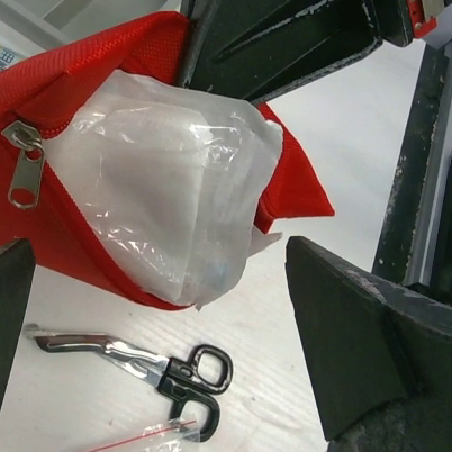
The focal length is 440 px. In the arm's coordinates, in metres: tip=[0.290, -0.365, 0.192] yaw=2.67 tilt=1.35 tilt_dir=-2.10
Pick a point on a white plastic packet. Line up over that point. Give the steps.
White plastic packet: at (165, 168)
Spot straight below the gripper: (157, 246)
Gap right in the picture ≈ -0.002 m
Gap up in the picture ≈ 0.018 m
Picture right, in the arm's axes = (cos(yaw), sin(yaw)) = (cos(2.67), sin(2.67)) = (-0.891, 0.454)
Picture up, in the arm's axes = (-sin(yaw), cos(yaw)) = (-0.454, -0.891)
Move = gap right × picture right + gap up × picture up = -0.002 × (-0.891, 0.454) + 0.018 × (-0.454, -0.891) = (-0.006, -0.017) m
Goal = tip + move = (0.290, -0.365) + (-0.006, -0.017) = (0.284, -0.382) m
Distance to move = √((-0.006)² + (-0.017)²) = 0.018 m
Lined up before the move (within 0.02 m)? 0.018 < 0.02, so yes
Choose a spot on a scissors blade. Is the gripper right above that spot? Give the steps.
Scissors blade: at (143, 364)
Spot straight below the gripper: (157, 246)
Gap right in the picture ≈ 0.033 m, after correcting for the viewing angle (in raw pixels, the point is left of the landing spot)
Gap up in the picture ≈ -0.023 m
Picture right, in the arm's axes = (cos(yaw), sin(yaw)) = (cos(2.67), sin(2.67)) = (-0.891, 0.454)
Picture up, in the arm's axes = (-sin(yaw), cos(yaw)) = (-0.454, -0.891)
Move = gap right × picture right + gap up × picture up = 0.033 × (-0.891, 0.454) + (-0.023) × (-0.454, -0.891) = (-0.019, 0.035) m
Goal = tip + move = (0.290, -0.365) + (-0.019, 0.035) = (0.271, -0.330) m
Distance to move = √((-0.019)² + 0.035²) = 0.040 m
Lined up (within 0.02 m)? 0.040 ≥ 0.02, so no
